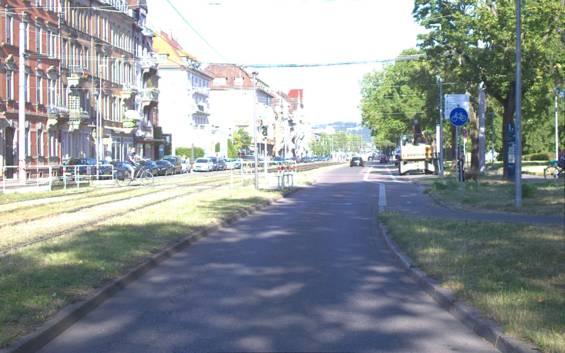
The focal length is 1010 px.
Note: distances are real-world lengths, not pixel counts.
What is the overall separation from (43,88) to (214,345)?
67.9 meters

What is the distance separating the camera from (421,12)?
69922mm

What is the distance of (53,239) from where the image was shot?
1569cm

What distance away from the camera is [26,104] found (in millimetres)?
70124

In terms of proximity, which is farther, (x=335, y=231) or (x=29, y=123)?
(x=29, y=123)

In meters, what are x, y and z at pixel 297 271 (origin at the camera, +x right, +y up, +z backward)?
(0.23, -1.34, -13.84)

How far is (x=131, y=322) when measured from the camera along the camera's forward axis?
31.1ft

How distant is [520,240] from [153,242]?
575 centimetres

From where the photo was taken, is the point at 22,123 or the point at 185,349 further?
the point at 22,123

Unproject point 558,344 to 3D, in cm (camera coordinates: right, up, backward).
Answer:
(213, -130, -770)

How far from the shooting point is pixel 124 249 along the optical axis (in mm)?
14083

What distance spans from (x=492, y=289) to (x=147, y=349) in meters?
3.94

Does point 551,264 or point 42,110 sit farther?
point 42,110

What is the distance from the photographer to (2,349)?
285 inches

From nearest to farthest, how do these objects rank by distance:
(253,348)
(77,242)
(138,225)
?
(253,348), (77,242), (138,225)

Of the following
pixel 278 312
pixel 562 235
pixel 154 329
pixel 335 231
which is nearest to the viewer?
pixel 154 329

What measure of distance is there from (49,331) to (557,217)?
50.1 feet

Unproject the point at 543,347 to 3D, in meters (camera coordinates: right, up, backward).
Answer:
(2.03, -1.34, -7.77)

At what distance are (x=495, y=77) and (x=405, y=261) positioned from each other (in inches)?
1405

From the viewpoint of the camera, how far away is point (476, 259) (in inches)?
530

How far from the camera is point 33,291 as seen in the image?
9.91 meters

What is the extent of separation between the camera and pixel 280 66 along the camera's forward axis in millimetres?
61168

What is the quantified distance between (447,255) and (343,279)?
183 cm
